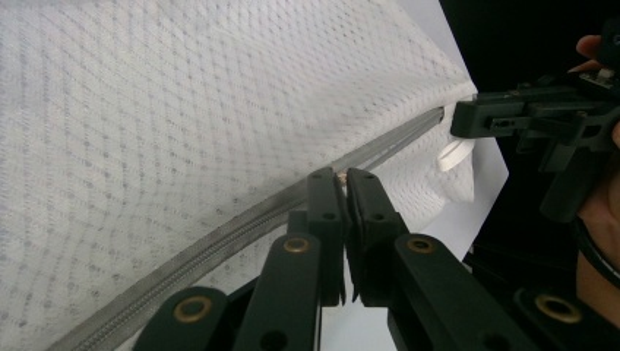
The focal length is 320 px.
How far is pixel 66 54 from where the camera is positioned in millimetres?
113

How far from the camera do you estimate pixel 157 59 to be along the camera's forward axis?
13.3cm

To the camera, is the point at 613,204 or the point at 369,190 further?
the point at 613,204

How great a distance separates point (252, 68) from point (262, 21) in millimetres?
32

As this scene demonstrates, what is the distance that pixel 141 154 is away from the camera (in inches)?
4.92

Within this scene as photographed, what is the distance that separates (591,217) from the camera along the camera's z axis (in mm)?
213

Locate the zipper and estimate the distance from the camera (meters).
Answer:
(220, 244), 0.105 meters

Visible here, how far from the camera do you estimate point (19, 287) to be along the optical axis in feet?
0.263

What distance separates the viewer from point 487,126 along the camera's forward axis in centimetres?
16.5

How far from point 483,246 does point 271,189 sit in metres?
0.442

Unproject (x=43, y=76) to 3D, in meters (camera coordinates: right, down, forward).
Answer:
(-0.092, -0.034, 0.108)

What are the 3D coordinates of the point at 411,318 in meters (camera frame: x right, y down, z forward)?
(0.021, 0.030, 0.065)

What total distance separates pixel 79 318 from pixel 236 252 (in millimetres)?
49

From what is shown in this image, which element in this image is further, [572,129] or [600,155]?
[600,155]

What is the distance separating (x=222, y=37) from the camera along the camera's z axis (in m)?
0.154

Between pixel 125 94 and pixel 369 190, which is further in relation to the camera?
pixel 125 94

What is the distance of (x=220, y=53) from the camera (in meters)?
0.151

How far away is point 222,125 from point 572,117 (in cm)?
16.6
